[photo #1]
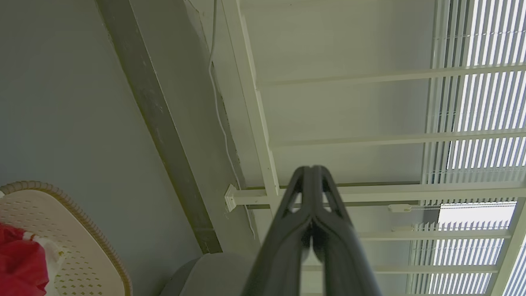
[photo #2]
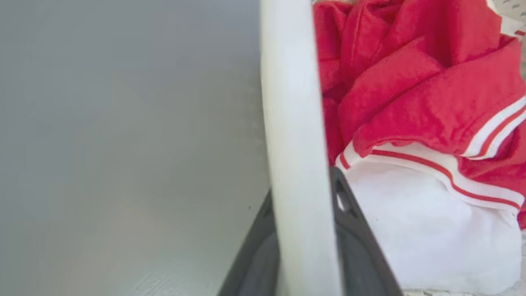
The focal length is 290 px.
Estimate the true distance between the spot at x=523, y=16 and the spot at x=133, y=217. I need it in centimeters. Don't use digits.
Thirty-one centimetres
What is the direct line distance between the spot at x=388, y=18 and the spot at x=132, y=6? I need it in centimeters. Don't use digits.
Sixteen centimetres
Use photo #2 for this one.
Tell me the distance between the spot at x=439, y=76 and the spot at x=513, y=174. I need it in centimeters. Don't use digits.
Seven centimetres
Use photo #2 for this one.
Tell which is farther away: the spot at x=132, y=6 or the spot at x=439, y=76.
The spot at x=132, y=6
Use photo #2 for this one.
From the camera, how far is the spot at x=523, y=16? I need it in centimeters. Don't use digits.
Nineteen centimetres
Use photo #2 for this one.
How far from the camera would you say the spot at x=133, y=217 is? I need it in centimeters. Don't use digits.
Nineteen centimetres
